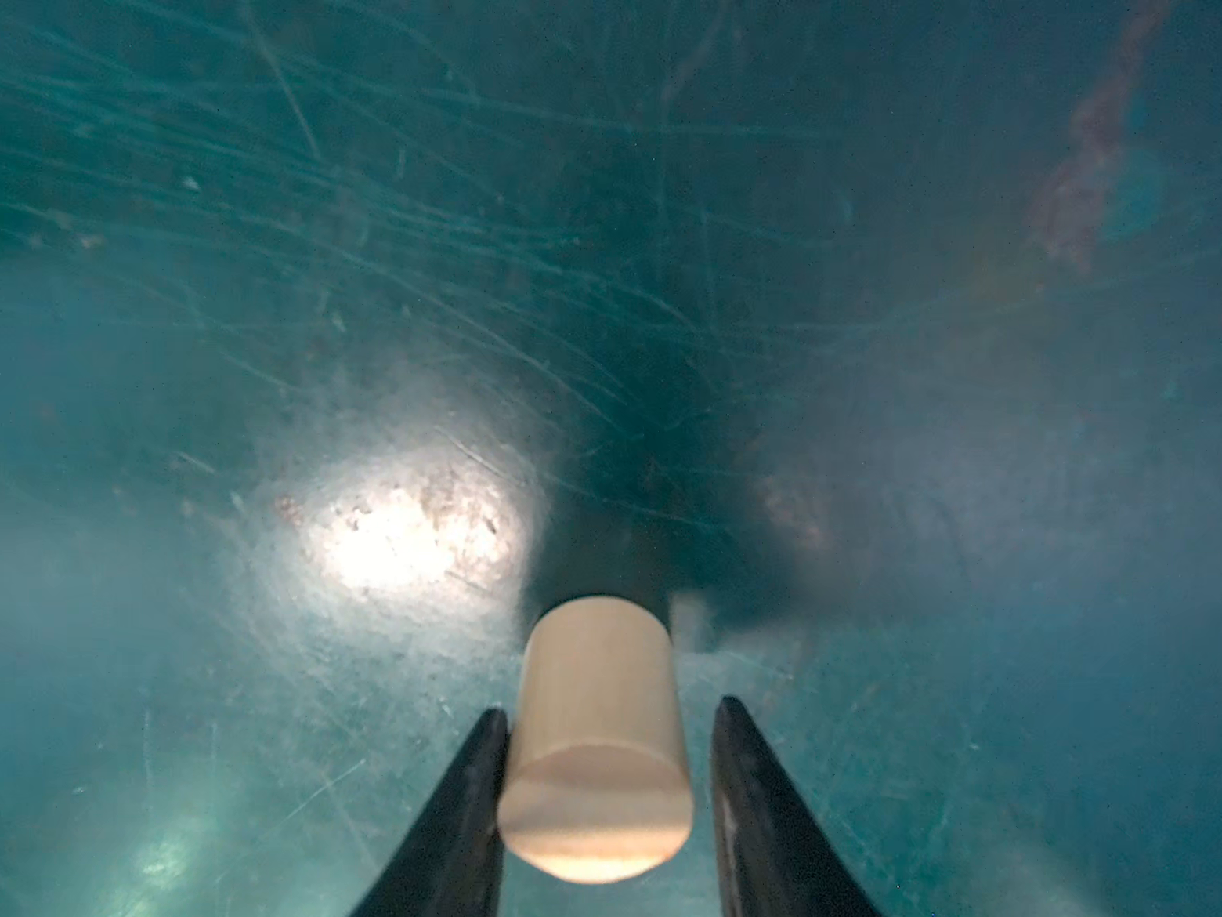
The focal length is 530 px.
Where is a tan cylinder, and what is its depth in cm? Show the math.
Position in the image: (595, 801)
Opposite edges: (515, 725), (685, 756)
Span in the image = √((685 − 515)² + (756 − 725)²) = 173 px
Actual span ≈ 2.3 cm
Depth = focal length × actual span / span in the image = 530 × 2.3 / 173 = 7.0 cm
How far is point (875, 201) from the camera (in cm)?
7.7
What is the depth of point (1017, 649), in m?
0.10
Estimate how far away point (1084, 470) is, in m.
0.09
